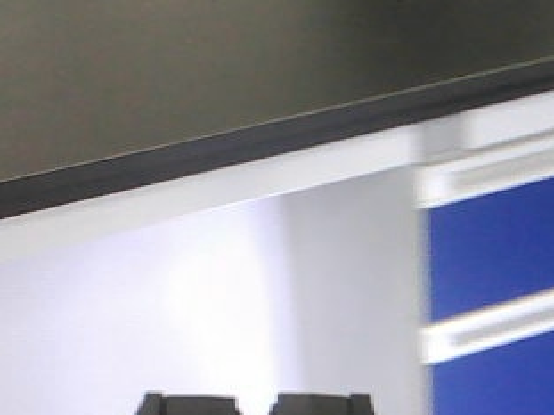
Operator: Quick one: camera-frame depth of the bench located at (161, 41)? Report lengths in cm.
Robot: 66.4cm
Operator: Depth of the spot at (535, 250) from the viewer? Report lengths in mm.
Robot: 671mm
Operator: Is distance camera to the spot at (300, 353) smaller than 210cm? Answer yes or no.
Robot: yes
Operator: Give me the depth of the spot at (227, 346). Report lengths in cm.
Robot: 103.8cm
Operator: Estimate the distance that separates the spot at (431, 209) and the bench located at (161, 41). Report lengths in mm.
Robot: 237mm
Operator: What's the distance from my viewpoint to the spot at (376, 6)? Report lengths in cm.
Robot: 68.7cm
